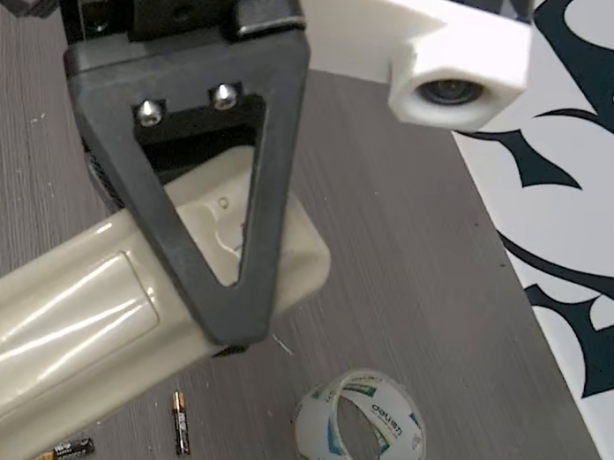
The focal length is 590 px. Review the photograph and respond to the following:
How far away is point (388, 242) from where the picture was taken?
688mm

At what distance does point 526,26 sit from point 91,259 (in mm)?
145

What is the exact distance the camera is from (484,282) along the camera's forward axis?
2.448 ft

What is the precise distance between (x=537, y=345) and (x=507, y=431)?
0.120 m

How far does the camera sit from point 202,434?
18.06 inches

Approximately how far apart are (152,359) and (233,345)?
0.024 m

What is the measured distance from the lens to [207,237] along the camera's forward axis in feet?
0.567

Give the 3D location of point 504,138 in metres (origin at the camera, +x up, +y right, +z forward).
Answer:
(0.103, 0.217, 0.845)

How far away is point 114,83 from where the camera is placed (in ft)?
0.513

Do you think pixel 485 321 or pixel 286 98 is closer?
pixel 286 98

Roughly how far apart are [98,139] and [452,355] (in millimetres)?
555

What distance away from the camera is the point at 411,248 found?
2.311ft

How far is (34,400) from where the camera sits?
0.490 feet

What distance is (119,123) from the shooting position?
15.7 cm

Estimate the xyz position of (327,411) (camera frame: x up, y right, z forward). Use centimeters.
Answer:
(-13.0, 1.0, 48.3)

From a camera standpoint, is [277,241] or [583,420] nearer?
[277,241]

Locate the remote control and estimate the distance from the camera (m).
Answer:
[47,339], 0.154 m

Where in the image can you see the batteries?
[64, 451]

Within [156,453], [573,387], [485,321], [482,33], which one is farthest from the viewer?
[573,387]

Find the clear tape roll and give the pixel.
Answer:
[363,430]
